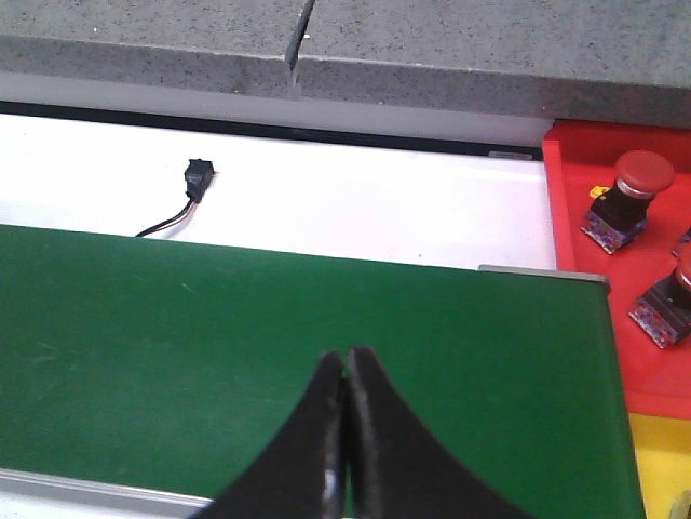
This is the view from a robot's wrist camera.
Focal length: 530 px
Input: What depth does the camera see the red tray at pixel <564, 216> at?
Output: Somewhere near 401 millimetres.
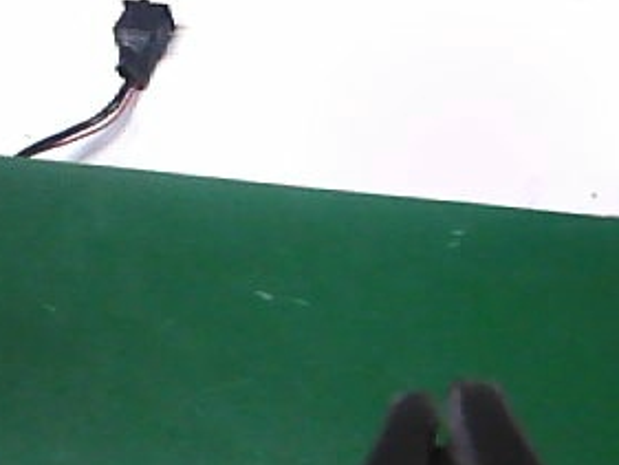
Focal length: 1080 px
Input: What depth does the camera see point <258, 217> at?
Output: Somewhere near 339 millimetres.
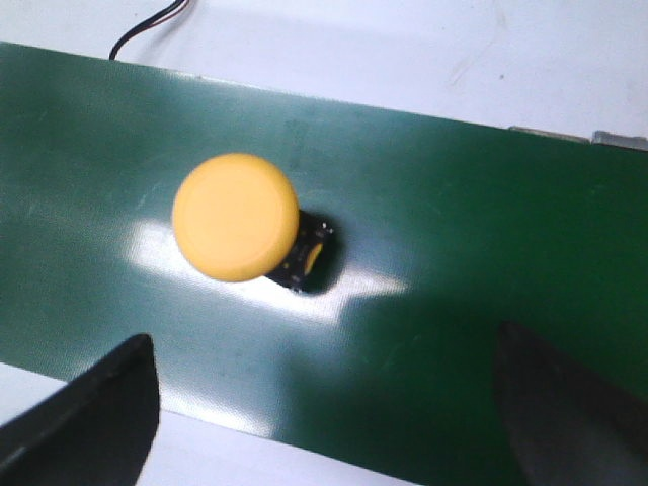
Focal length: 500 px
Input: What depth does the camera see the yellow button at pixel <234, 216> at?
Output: Somewhere near 142 millimetres.
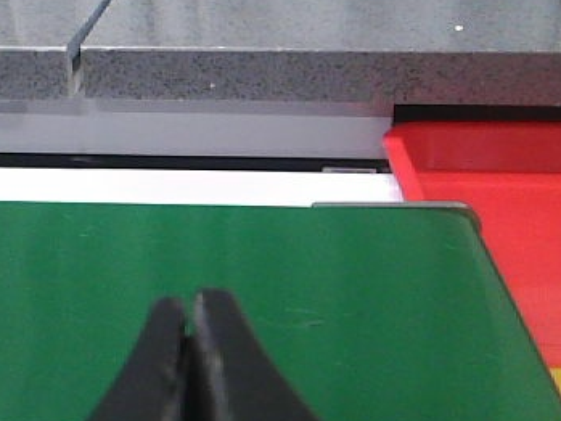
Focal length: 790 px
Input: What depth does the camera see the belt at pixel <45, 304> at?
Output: Somewhere near 318 millimetres.
